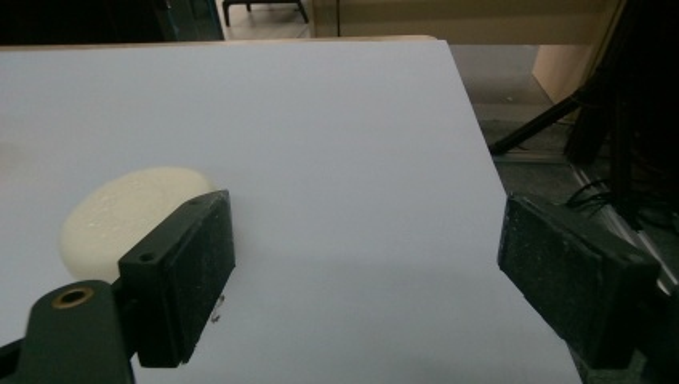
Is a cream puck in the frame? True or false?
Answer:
true
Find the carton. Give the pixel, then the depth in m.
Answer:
I can't tell, because I don't see any carton.
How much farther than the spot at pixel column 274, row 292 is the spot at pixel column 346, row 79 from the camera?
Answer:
0.173 meters
